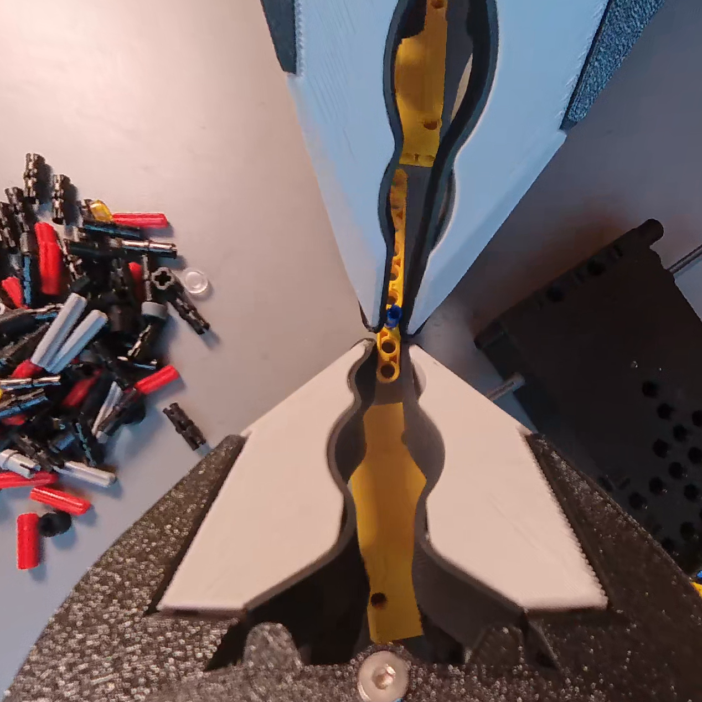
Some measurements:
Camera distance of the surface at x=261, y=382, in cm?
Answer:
15.3 cm
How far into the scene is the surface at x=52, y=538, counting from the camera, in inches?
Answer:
5.6 in
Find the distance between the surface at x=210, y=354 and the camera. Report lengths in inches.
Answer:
6.1 in
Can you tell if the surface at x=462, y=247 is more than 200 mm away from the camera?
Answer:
no
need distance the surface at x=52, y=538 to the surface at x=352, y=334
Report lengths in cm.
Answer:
11.3 cm
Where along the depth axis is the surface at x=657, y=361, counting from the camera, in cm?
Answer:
12.9 cm
